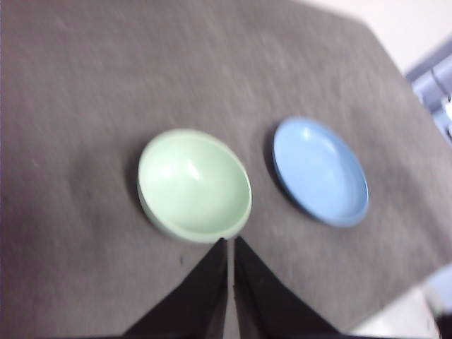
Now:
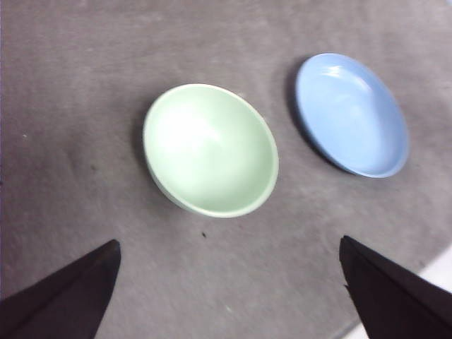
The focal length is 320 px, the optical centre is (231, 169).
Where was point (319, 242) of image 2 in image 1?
[287, 280]
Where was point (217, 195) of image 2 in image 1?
[195, 226]
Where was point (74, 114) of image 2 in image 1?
[80, 148]
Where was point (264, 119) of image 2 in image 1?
[244, 166]
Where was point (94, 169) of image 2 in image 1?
[90, 195]
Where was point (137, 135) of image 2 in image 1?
[131, 170]
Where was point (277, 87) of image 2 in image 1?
[256, 143]
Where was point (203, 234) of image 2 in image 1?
[180, 259]
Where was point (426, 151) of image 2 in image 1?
[389, 209]
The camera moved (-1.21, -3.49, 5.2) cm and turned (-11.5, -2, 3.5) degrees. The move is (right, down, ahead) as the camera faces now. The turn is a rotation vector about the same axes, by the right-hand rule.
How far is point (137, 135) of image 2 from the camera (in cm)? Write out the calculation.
Match in image 1: (131, 170)
Lens distortion: small
With the camera's turn undone = (131, 170) rotated by (11.5, 2, -3.5) degrees = (140, 111)
Disparity in y = 111 - 135 = -24 px
Pixels from centre = 111 - 169 = -58 px
Depth = (focal length · move down - pixels from centre · move ahead) / disparity = (320 · (-3.49) - (-58) · 5.2) / (-24) = (-1116.8 - (-301.6)) / (-24) = -815.2 / (-24) = 34.0 cm
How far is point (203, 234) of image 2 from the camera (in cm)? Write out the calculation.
Match in image 1: (180, 259)
Lens distortion: small
With the camera's turn undone = (180, 259) rotated by (11.5, 2, -3.5) degrees = (196, 195)
Disparity in y = 195 - 234 = -39 px
Pixels from centre = 195 - 169 = 26 px
Depth = (focal length · move down - pixels from centre · move ahead) / disparity = (320 · (-3.49) - 26 · 5.2) / (-39) = (-1116.8 - 135.2) / (-39) = -1252 / (-39) = 32.1 cm
